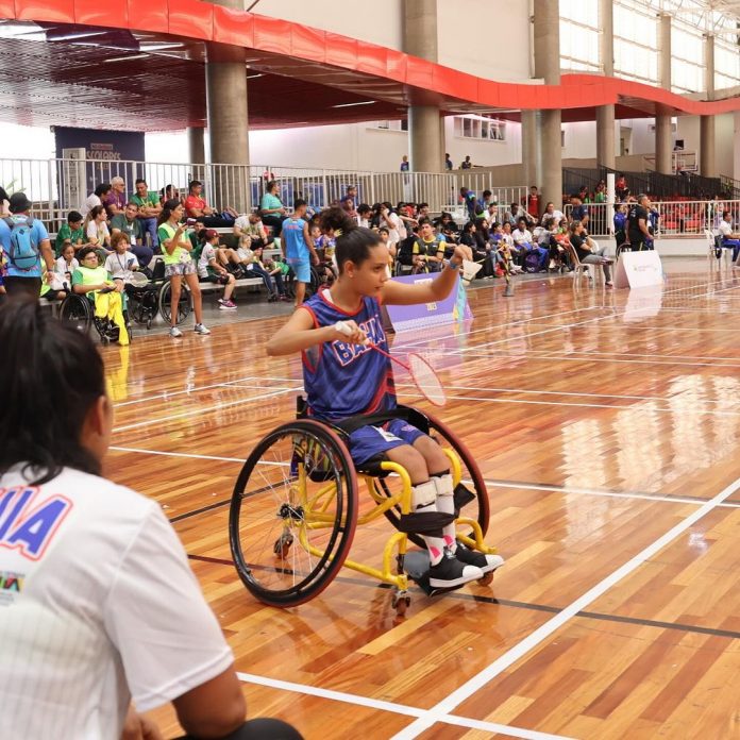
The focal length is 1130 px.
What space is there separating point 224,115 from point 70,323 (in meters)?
18.6

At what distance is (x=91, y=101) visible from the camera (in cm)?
2892

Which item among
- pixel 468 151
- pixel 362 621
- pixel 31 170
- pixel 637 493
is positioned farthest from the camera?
pixel 468 151

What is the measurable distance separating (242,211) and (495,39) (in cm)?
1545

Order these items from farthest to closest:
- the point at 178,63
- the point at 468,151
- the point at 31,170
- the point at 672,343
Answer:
the point at 468,151 > the point at 178,63 > the point at 31,170 > the point at 672,343

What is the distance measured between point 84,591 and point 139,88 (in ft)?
84.9

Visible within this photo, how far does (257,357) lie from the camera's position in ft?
37.6

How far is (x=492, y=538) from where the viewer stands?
16.1 feet

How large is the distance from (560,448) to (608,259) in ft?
45.7

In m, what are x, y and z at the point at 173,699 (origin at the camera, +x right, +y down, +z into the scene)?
(-0.27, 0.45, 1.55)

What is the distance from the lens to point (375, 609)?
161 inches

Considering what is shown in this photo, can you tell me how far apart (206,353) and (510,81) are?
23.1 meters

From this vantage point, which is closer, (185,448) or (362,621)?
(362,621)

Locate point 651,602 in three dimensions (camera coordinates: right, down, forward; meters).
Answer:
(1.00, 0.83, 4.03)

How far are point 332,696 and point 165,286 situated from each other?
11.3 metres

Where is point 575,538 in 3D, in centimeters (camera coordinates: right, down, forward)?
(88, 72, 485)

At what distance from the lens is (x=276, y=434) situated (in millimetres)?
4094

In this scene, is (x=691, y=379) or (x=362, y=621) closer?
(x=362, y=621)

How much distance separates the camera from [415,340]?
12.7m

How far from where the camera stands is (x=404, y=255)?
19.2m

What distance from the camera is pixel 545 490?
5.71 metres

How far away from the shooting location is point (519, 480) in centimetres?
595

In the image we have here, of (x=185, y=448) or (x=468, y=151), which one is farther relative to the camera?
(x=468, y=151)
